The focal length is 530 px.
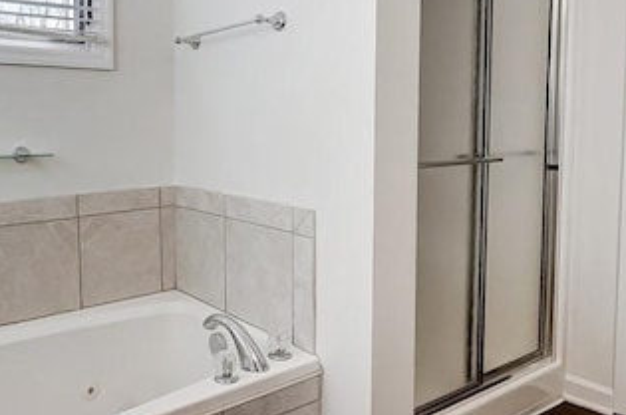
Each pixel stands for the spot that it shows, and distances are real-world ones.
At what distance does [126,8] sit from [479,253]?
5.52ft

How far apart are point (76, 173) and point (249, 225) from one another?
0.68 m

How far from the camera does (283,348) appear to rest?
1.66 meters

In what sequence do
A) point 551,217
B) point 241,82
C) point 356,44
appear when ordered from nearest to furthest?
point 356,44 < point 241,82 < point 551,217

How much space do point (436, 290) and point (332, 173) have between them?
0.89 metres

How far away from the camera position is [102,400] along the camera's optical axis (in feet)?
6.11

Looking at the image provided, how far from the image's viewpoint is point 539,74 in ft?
8.05

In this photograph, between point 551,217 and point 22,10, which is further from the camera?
point 551,217

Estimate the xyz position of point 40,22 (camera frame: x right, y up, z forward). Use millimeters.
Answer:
(-984, 670, 1719)

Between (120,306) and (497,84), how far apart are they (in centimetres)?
171

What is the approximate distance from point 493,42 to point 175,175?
135 centimetres

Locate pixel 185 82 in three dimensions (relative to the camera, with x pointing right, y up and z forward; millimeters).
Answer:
(-518, 507, 2066)

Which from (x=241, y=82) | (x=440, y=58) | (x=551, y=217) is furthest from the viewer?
(x=551, y=217)

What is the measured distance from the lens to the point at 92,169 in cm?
191

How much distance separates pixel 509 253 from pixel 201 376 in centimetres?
138

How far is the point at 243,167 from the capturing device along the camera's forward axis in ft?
6.10

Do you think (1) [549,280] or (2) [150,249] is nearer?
(2) [150,249]

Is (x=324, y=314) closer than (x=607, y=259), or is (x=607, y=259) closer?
(x=324, y=314)

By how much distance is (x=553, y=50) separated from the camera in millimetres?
2445

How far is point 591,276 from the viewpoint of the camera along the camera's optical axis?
2.53 m

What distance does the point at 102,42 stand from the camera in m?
1.86

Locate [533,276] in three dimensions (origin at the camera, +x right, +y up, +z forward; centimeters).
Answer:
(88, -27, 259)

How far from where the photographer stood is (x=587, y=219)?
2.50m
